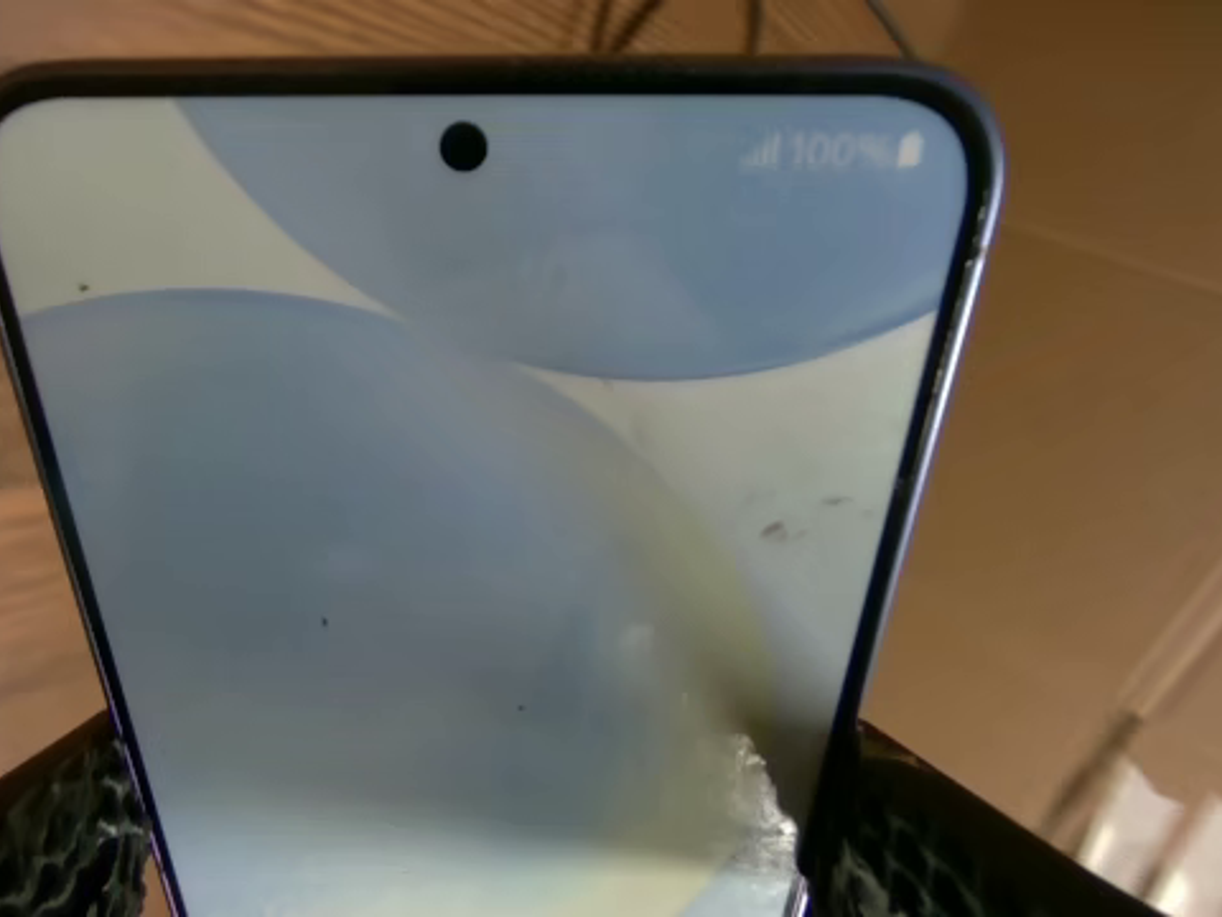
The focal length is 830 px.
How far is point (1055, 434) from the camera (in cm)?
79.8
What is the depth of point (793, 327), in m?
0.062
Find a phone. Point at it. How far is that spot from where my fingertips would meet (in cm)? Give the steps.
Where the fingertips would meet: at (485, 753), depth ≈ 9.5 cm
Phone: at (482, 332), depth ≈ 6.3 cm
Forward = object depth - fingertip depth = 6.3 - 9.5 = -3.2 cm
Right of the fingertips ≈ 0.0 cm
Down from the fingertips ≈ -4.3 cm
Distance = √(forward² + right² + down²) = √((-3.2)² + 0.0² + (-4.3)²) = 5.4 cm
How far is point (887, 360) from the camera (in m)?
0.062
